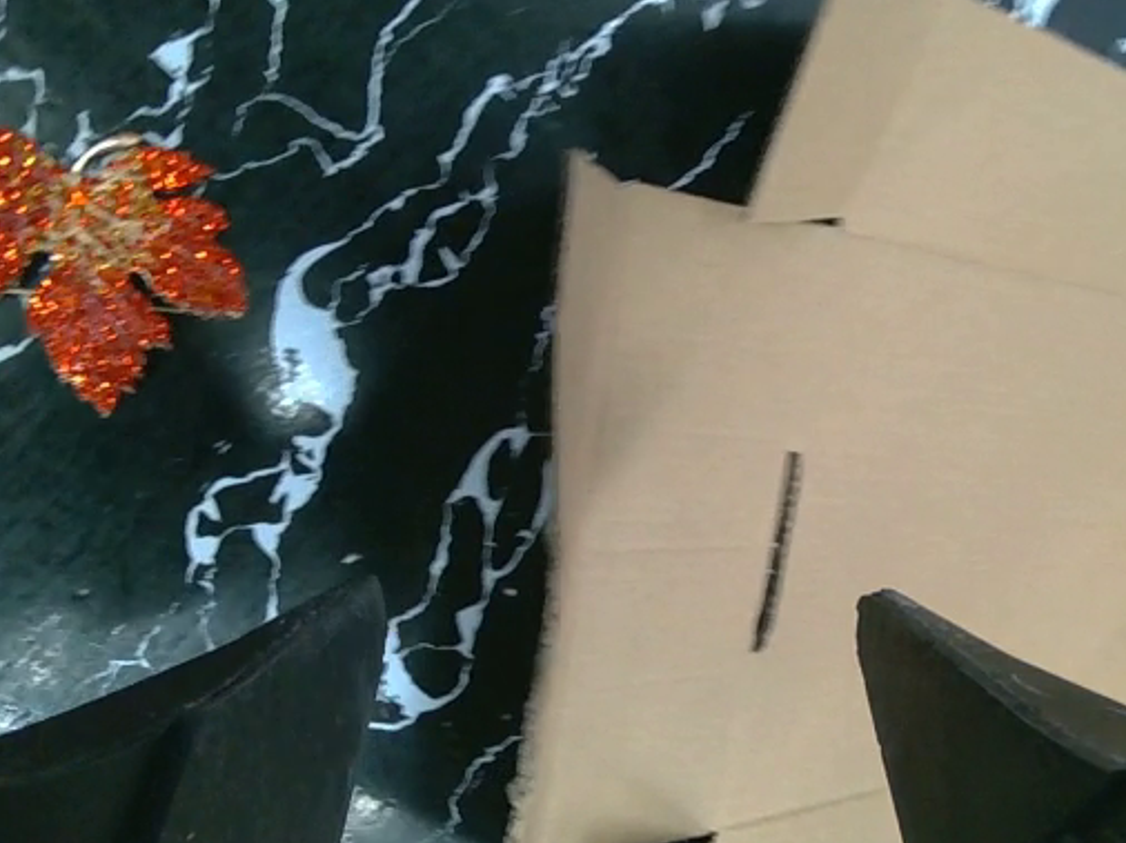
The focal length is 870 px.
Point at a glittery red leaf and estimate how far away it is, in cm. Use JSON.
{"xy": [87, 256], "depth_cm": 14.6}
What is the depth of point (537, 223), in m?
0.187
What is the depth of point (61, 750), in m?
0.075
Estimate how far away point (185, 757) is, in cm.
8.4
